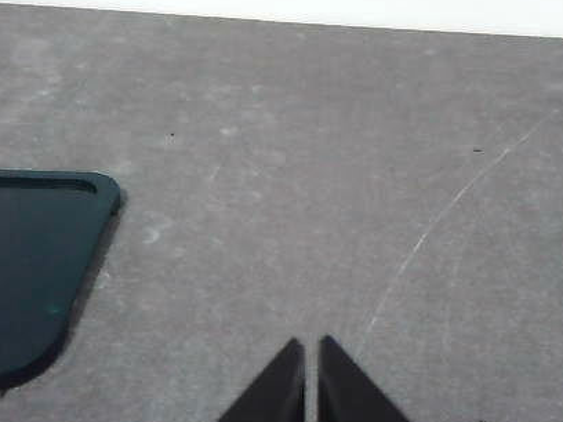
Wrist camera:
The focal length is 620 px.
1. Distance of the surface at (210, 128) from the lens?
46.4 cm
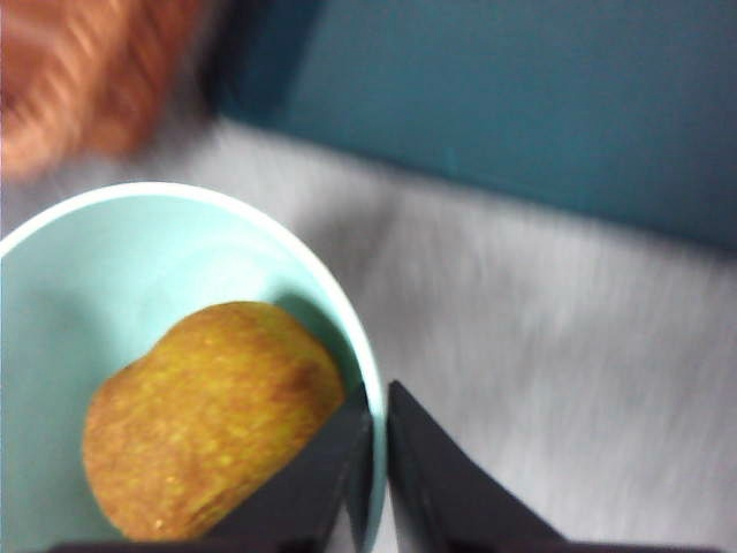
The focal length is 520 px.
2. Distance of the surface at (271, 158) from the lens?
23.1 cm
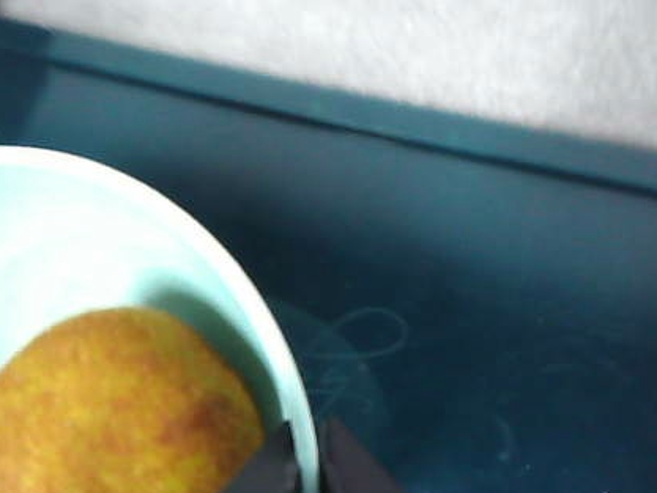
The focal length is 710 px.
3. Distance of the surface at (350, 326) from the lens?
18.5 cm
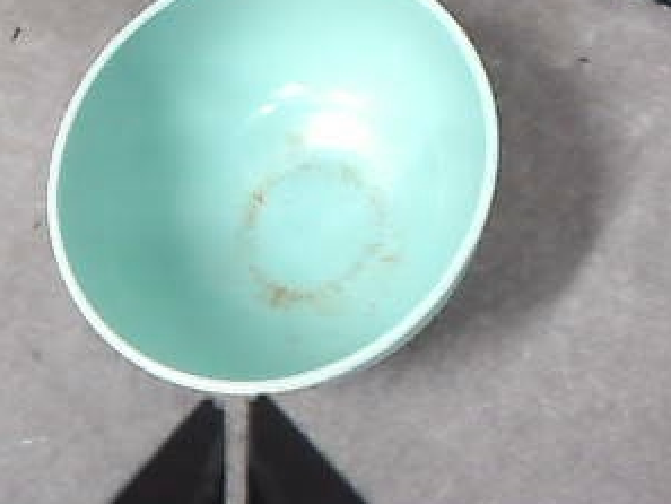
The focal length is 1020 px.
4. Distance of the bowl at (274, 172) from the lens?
31.7 cm
